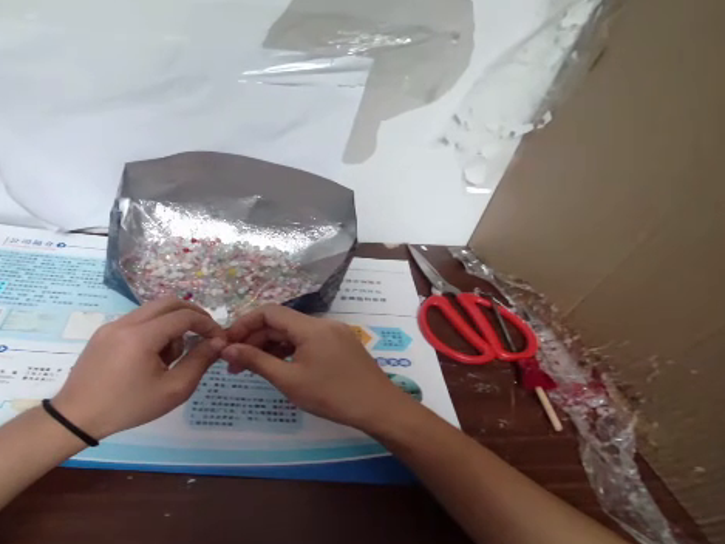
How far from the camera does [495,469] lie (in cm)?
26.8

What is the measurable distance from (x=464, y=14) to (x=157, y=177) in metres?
0.269

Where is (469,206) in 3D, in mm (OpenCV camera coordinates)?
(99, -84, 528)

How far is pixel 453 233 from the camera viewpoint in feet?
1.829

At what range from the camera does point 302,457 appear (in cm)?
29.5

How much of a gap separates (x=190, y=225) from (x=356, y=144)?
17.6 centimetres

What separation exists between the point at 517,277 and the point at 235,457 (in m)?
0.337

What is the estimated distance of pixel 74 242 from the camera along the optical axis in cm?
43.6

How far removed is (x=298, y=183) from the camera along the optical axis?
449mm

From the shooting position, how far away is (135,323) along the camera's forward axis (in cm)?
26.0

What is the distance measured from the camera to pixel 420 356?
1.353 feet

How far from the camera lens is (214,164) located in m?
0.426

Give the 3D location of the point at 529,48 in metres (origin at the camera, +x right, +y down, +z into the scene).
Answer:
(0.110, -0.206, 0.400)

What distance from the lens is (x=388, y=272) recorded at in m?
0.503

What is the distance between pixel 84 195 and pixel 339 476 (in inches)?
14.14

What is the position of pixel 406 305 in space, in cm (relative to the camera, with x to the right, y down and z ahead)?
(3.7, 4.0, 46.3)
